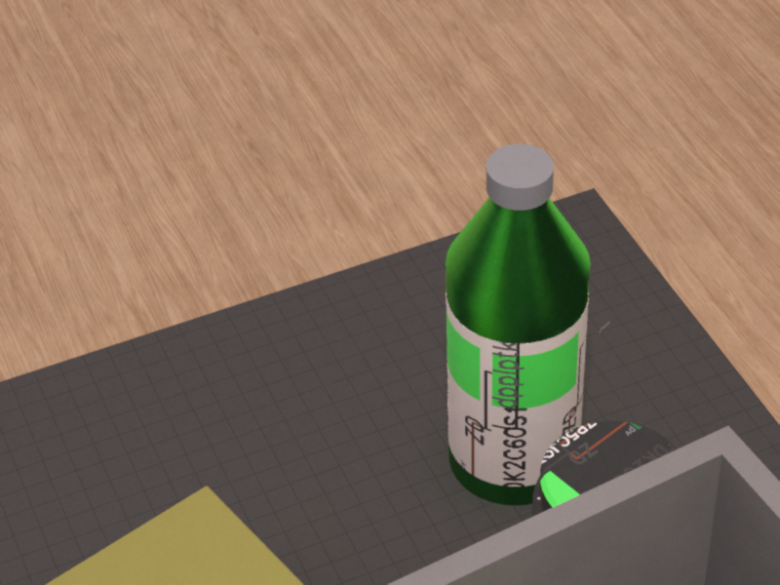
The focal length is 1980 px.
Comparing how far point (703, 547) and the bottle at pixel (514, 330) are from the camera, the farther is the bottle at pixel (514, 330).
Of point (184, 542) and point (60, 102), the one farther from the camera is point (60, 102).
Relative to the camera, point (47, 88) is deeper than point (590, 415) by 167.3cm.
